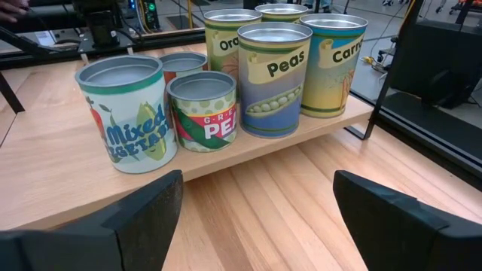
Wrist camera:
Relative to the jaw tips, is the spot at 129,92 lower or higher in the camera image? In the camera image, the spot at 129,92 appears higher than the jaw tips.
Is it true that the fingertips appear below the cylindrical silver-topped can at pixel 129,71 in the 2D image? Yes.
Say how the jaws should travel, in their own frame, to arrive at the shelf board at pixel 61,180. 17 centimeters to the left, 5 centimeters down and 9 centimeters forward in the hand's frame.
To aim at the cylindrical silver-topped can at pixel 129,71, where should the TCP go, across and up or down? Translate 10 centimeters to the left and 3 centimeters up.
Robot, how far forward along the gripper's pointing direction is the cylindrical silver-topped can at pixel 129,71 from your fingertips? 12 centimeters ahead.
